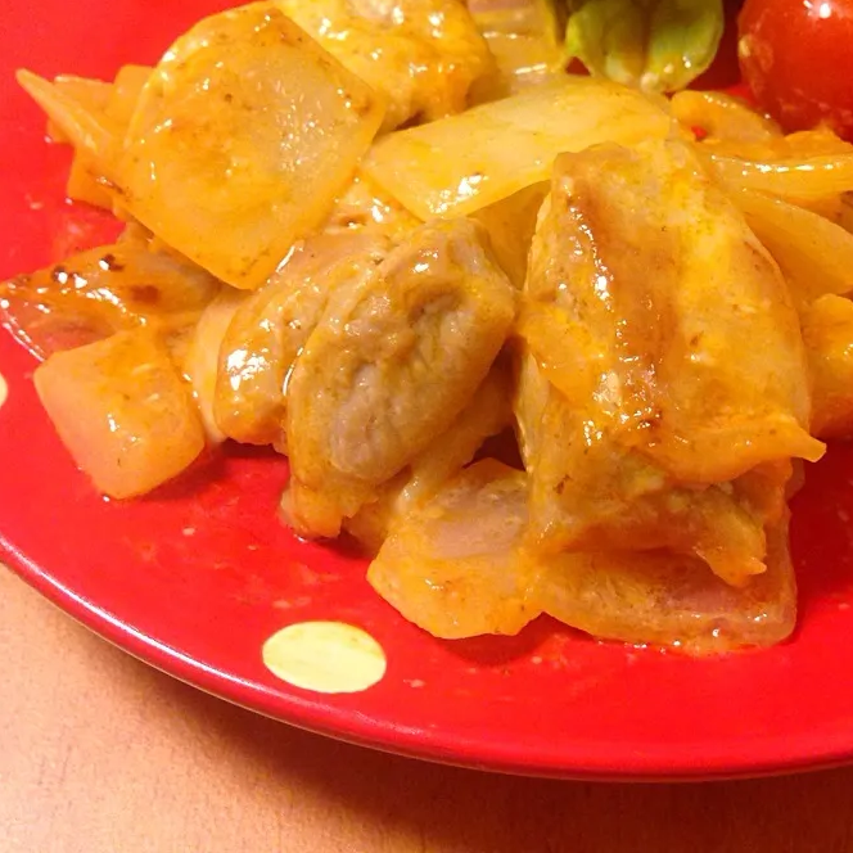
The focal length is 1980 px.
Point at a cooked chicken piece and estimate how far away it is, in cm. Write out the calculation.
Pixel: (657, 364)
Edge pixels: (630, 152), (680, 549)
Size in the image = √((680 − 630)² + (549 − 152)²) = 400 px
True size ≈ 4.2 cm
Depth = focal length × true size ÷ size in the image = 1980 × 4.2 ÷ 400 = 20.8 cm
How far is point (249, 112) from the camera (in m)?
0.23
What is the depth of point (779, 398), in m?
0.20
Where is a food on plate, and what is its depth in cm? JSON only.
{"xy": [473, 305], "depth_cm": 21.4}
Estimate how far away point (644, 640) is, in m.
0.21
